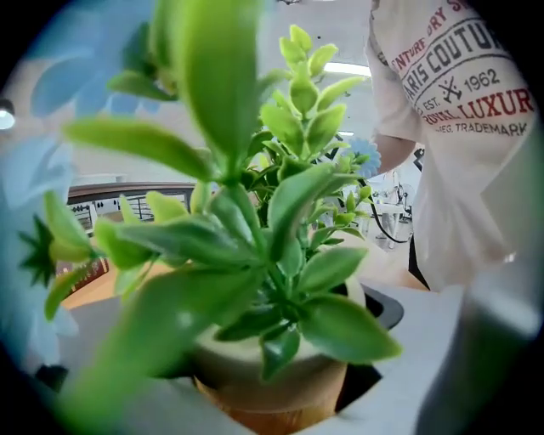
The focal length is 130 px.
What's the z-distance of the spot at pixel 180,186 from the camera? Reply in plain English.
That's 82.5 centimetres.
